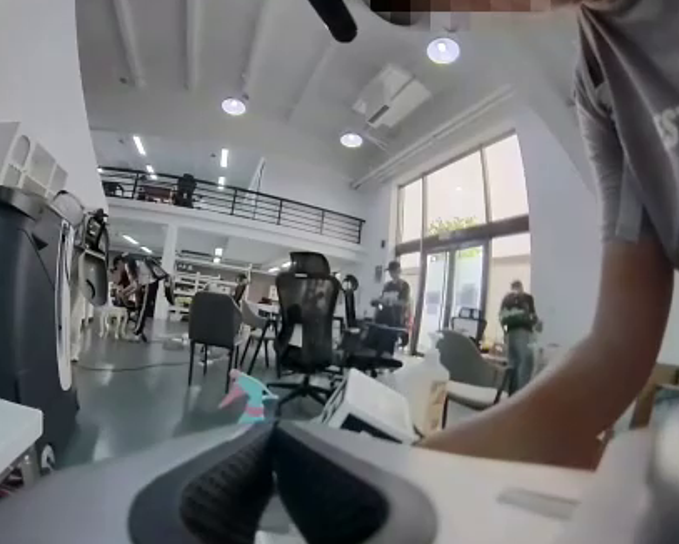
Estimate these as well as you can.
If I'm looking through this camera, how far away is the spot at pixel (387,212)? 6.68 m.
If I'm looking through this camera, how far away is the spot at pixel (160,362)? 2.02 m.
If I'm looking through this camera, how far away is the spot at pixel (211,137)? 5.32 m.
If I'm looking through this camera, how far away is the spot at pixel (414,115)? 5.58 m.
If I'm looking through this camera, how far away is the spot at pixel (419,257)? 6.08 m.
